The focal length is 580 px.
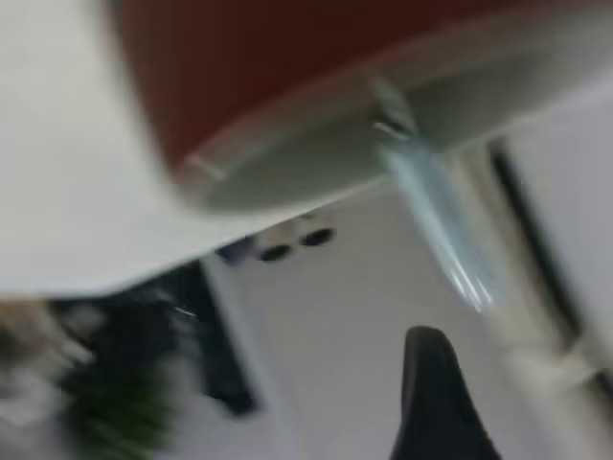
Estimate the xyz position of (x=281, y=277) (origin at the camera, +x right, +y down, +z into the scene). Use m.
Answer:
(-0.078, 0.100, 1.439)

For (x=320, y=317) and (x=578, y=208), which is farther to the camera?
(x=320, y=317)

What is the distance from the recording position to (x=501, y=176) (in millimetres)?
1041

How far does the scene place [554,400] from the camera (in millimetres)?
1097

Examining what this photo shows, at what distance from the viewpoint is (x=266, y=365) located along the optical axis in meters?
1.433

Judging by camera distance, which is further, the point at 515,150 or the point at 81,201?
the point at 515,150

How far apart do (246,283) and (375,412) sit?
43.7cm

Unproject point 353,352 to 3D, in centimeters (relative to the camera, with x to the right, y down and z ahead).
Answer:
(9.7, 27.5, 139.6)

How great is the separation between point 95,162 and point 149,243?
175 millimetres

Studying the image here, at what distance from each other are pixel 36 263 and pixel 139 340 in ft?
3.209

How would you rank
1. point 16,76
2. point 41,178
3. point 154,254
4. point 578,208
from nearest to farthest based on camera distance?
point 16,76 → point 41,178 → point 154,254 → point 578,208

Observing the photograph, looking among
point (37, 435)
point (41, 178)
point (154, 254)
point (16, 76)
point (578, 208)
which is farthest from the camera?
point (37, 435)

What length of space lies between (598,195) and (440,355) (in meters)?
0.693

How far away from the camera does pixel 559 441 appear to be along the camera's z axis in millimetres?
1168

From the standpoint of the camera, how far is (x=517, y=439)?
1320 millimetres

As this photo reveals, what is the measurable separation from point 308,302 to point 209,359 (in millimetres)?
291

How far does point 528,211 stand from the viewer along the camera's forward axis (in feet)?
3.391

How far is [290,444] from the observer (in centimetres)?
140.9

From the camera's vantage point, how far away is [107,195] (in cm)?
37.8

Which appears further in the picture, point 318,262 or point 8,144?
point 318,262

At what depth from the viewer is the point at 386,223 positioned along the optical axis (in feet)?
4.612

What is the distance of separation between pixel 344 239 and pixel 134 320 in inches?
20.88

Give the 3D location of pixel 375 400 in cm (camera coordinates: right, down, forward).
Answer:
(14.7, 38.3, 137.9)
